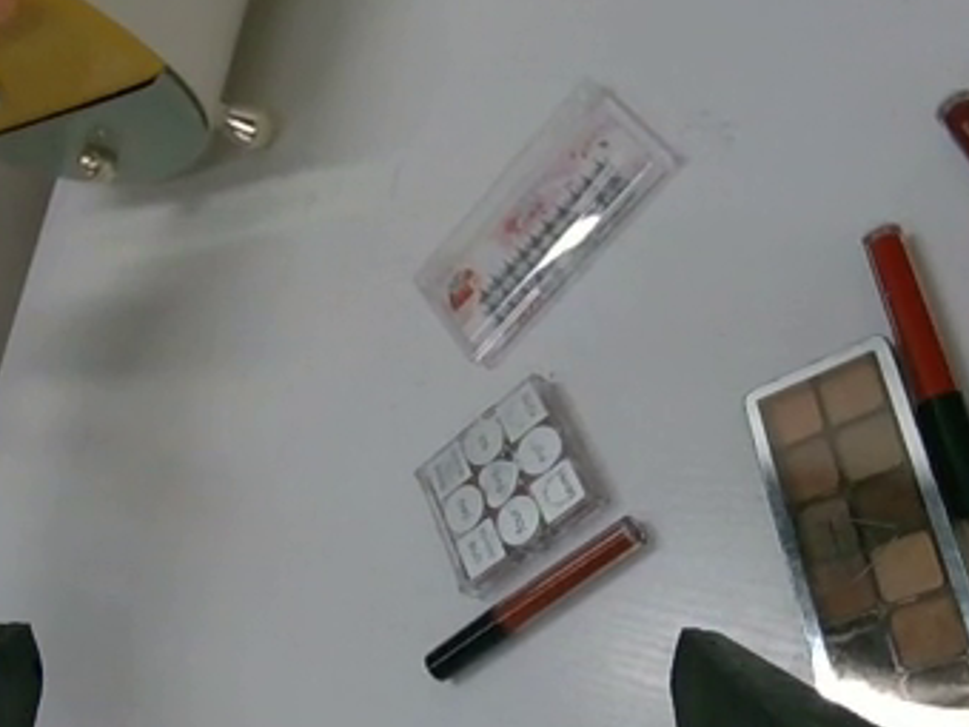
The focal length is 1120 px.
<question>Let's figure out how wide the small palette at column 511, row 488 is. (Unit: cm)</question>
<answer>7.1 cm</answer>
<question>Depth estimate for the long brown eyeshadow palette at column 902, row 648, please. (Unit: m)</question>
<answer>0.337 m</answer>
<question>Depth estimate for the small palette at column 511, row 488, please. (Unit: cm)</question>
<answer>45.2 cm</answer>
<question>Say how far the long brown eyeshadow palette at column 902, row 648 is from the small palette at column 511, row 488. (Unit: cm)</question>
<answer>16.4 cm</answer>
